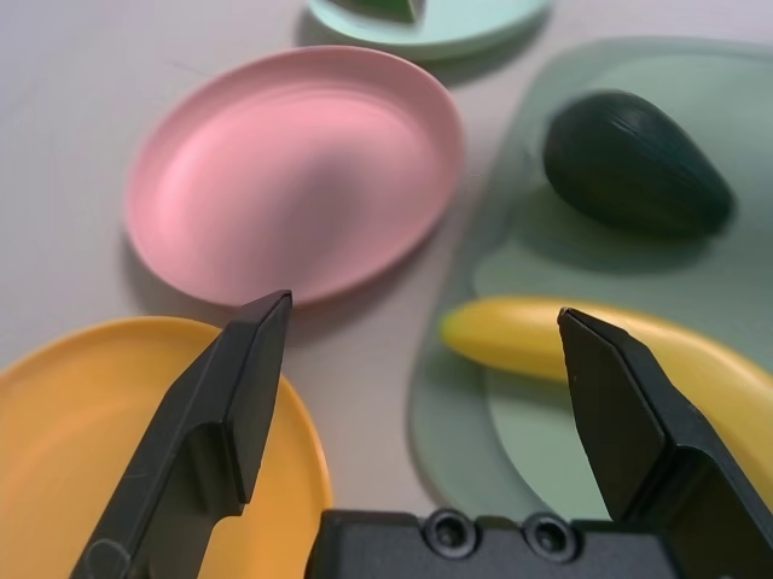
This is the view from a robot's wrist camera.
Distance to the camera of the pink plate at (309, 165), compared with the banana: farther.
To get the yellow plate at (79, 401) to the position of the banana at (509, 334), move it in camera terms 0.203m right, 0.039m up and 0.060m back.
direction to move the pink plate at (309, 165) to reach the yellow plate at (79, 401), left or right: left
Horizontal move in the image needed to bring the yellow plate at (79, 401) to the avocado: right.
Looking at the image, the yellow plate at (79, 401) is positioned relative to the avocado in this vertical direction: down.
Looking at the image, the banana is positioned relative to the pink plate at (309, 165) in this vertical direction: down.
